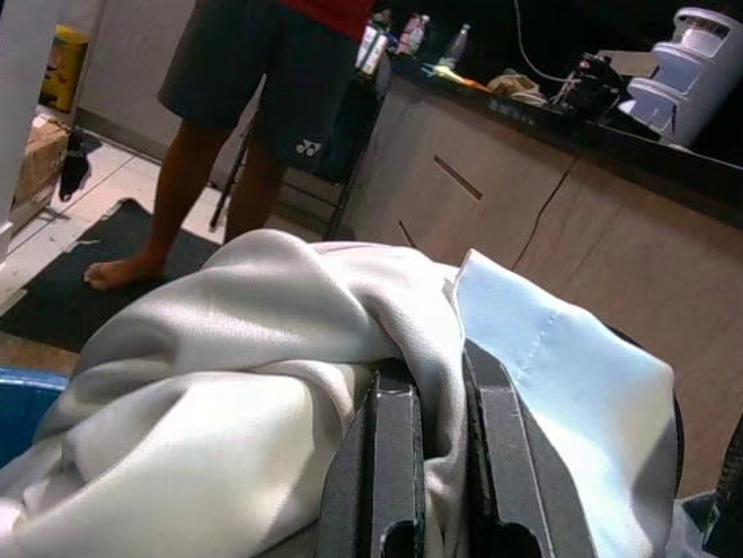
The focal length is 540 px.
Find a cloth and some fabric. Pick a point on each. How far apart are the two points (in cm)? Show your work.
Cloth: pixel (243, 37), depth ≈ 106.2 cm
Fabric: pixel (339, 4), depth ≈ 106.7 cm
Difference in the image plane ≈ 20.2 cm
Depth difference = 106.7 − 106.2 = 0.5 cm
Total distance = √(difference in the image plane² + depth difference²) = √(20.2² + 0.5²) = 20.2 cm
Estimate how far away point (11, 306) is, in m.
1.015
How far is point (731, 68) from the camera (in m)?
1.294
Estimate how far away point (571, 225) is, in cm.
97.5
